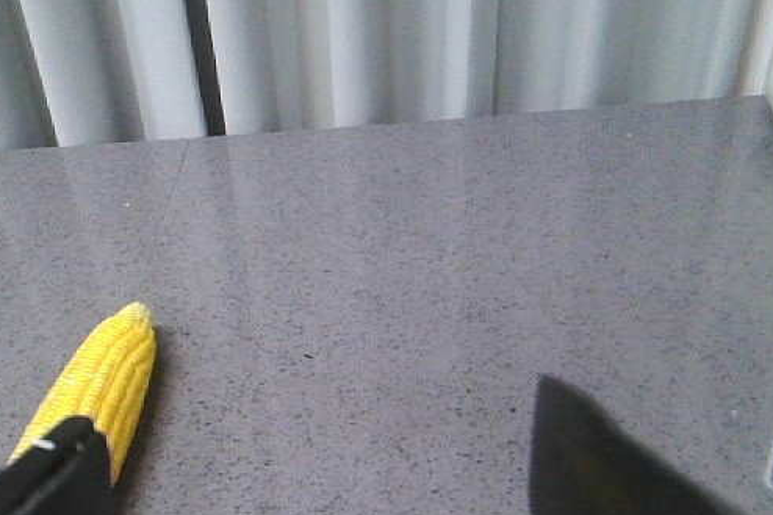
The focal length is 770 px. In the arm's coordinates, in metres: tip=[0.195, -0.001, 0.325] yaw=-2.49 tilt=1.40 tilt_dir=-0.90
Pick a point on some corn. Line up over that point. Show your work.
Corn: pixel (104, 374)
Spot straight below the gripper: below the image
Offset right in the image ≈ -0.133 m
Offset up in the image ≈ 0.235 m
Image right, in the arm's axes = (cos(yaw), sin(yaw)) = (cos(-2.49), sin(-2.49)) = (-0.795, -0.606)
Image up, in the arm's axes = (-sin(yaw), cos(yaw)) = (0.606, -0.795)
Move = offset right * image right + offset up * image up = -0.133 * (-0.795, -0.606) + 0.235 * (0.606, -0.795) = (0.248, -0.106) m
Goal = tip + move = (0.195, -0.001) + (0.248, -0.106) = (0.443, -0.107) m
Length of the move = sqrt(0.248^2 + (-0.106)^2) = 0.270 m
Lined up before moving (within 0.02 m)? 0.270 >= 0.02, so no
